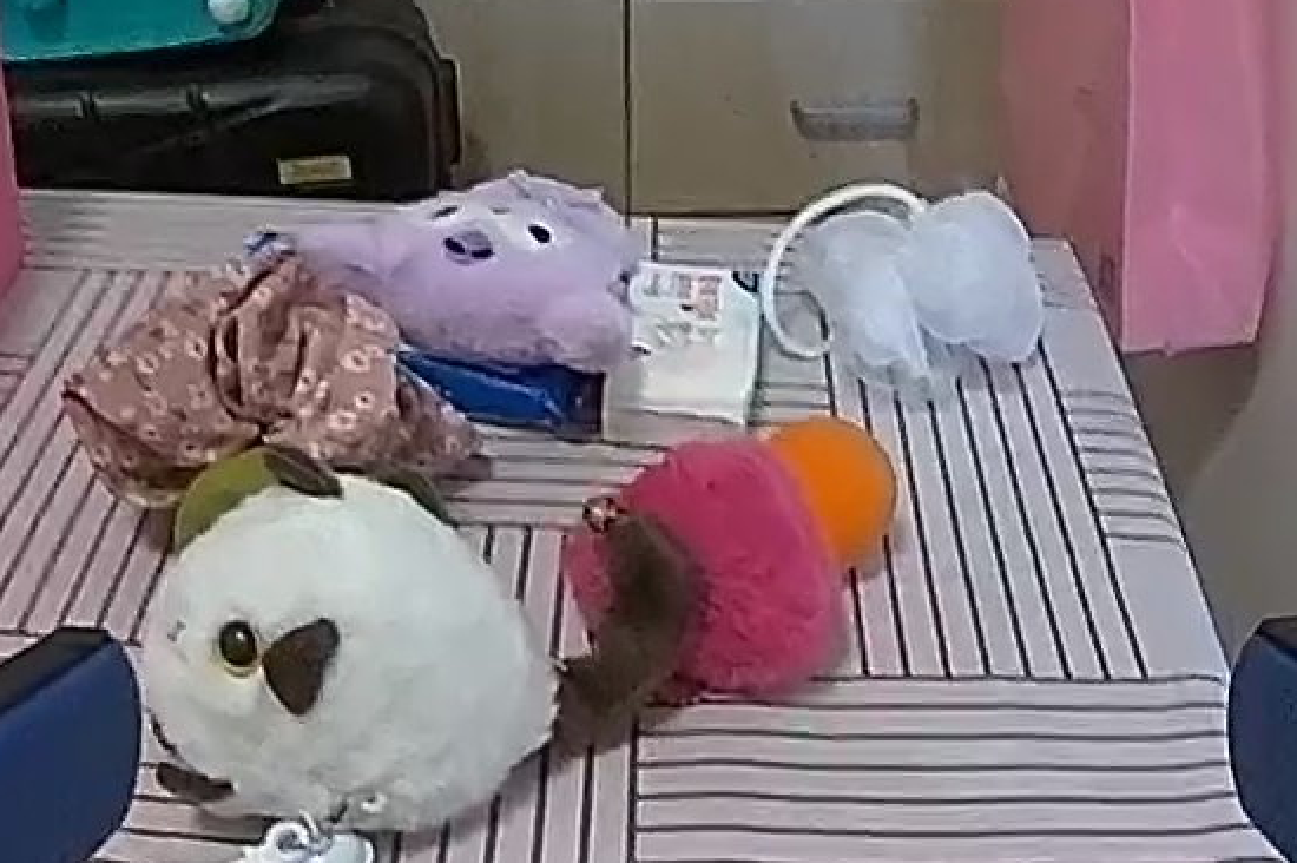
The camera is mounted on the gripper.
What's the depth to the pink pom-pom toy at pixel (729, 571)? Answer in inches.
15.6 in, roughly.
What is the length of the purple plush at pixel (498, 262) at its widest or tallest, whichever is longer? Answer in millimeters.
It comes to about 102 mm.
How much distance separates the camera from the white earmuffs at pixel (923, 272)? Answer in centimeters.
Estimated at 52.6 cm.
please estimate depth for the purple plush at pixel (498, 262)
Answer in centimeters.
It's roughly 50.0 cm from the lens.
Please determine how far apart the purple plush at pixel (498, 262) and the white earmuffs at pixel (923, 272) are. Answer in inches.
It comes to 5.0 in.
